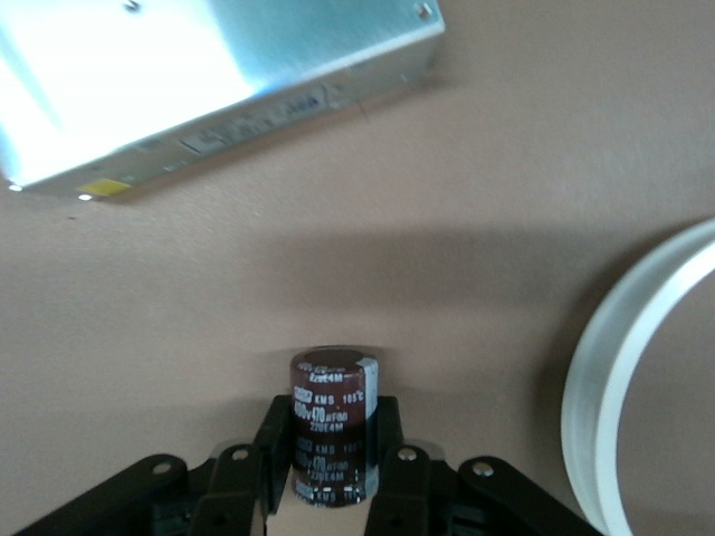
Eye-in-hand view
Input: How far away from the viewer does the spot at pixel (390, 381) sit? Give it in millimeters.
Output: 168mm
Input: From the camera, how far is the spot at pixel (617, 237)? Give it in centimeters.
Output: 16.6cm
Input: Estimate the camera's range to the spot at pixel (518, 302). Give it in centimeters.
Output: 16.7cm
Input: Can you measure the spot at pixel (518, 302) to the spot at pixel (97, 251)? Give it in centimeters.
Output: 16.0cm
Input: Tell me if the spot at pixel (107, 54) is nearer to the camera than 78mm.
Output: nope
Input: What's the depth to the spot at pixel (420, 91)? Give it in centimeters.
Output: 15.9cm
